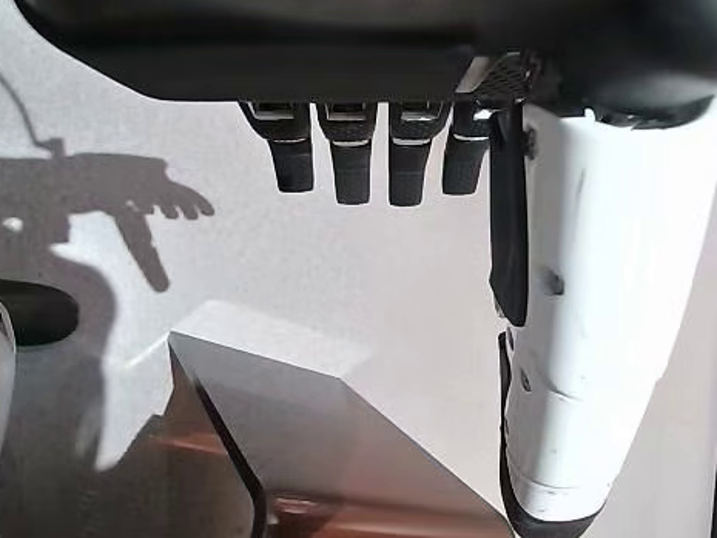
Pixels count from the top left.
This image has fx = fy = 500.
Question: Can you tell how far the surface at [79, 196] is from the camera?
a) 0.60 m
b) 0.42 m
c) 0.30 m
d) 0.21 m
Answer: a

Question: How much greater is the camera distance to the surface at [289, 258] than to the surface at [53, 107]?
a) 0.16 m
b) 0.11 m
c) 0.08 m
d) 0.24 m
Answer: a

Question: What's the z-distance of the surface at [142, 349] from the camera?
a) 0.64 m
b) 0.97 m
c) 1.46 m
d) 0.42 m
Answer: a

